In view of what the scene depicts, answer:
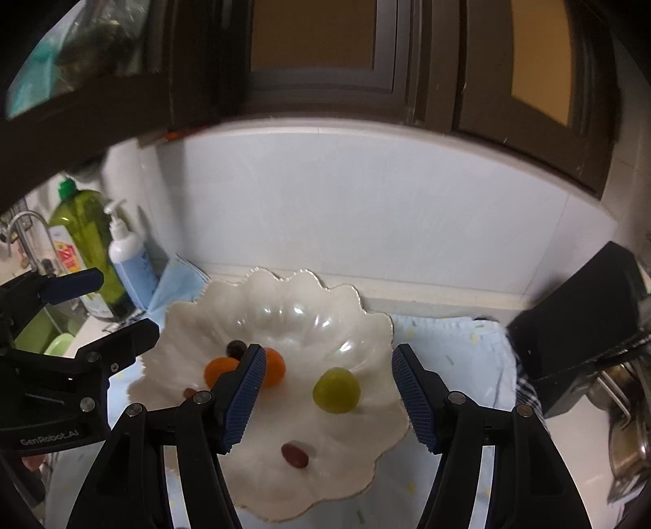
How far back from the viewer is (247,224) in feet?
0.995

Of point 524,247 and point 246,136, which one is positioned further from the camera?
point 524,247

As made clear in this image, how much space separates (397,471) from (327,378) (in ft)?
0.417

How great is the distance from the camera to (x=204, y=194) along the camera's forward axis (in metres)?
0.279

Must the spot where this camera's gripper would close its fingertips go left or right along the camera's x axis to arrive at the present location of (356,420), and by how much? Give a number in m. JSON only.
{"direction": "right", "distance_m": 0.027}

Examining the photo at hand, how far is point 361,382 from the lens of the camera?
255 mm

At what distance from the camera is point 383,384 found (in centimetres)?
23.1

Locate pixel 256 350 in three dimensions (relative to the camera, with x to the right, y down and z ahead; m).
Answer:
(-0.034, 0.033, 0.111)

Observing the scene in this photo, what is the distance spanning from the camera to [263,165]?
0.829 ft

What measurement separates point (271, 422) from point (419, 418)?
0.205 metres

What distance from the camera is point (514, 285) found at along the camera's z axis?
0.316 metres

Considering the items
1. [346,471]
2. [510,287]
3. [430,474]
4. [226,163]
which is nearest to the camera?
[346,471]

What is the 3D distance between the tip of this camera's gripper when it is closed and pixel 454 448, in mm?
85

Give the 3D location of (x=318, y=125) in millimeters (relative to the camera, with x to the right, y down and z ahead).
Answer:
(-11, -166, 233)

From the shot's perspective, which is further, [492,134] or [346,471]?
[492,134]

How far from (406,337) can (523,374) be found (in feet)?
0.629

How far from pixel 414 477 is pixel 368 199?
11.99 inches

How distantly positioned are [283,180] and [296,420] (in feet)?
0.859

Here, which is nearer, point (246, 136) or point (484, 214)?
point (246, 136)

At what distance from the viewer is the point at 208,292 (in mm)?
298

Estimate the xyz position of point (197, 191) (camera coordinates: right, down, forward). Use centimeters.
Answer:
(-16.9, -11.4, 27.6)

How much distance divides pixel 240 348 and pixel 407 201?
256mm

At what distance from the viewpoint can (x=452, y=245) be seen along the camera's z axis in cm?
29.1

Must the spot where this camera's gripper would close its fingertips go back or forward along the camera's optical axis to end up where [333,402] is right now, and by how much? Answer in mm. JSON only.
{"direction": "forward", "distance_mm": 93}

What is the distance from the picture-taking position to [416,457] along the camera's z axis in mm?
203

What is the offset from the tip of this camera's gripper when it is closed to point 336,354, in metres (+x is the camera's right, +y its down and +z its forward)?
(0.008, 0.052, 0.162)

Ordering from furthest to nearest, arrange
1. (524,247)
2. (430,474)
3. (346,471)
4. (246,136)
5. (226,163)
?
(524,247)
(226,163)
(246,136)
(430,474)
(346,471)
